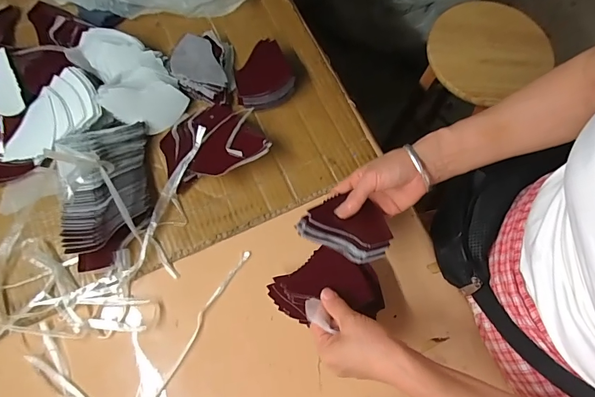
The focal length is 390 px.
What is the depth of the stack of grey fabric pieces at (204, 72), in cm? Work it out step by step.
Edge pixels: (206, 34), (206, 100)
True size ≈ 10.0 cm
Size in the image = 100 - 34 = 66 px
Distance from the camera = focal length * true size / size in the image = 390 * 10.0 / 66 = 59.1 cm
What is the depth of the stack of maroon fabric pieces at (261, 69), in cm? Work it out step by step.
Edge pixels: (265, 38), (265, 108)
True size ≈ 10.4 cm
Size in the image = 108 - 38 = 70 px
Distance from the camera = focal length * true size / size in the image = 390 * 10.4 / 70 = 57.9 cm
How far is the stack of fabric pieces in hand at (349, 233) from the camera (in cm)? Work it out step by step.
Edge pixels: (309, 209), (387, 249)
True size ≈ 10.2 cm
Size in the image = sqrt((387 - 309)^2 + (249 - 209)^2) = 88 px
Distance from the camera = focal length * true size / size in the image = 390 * 10.2 / 88 = 45.2 cm
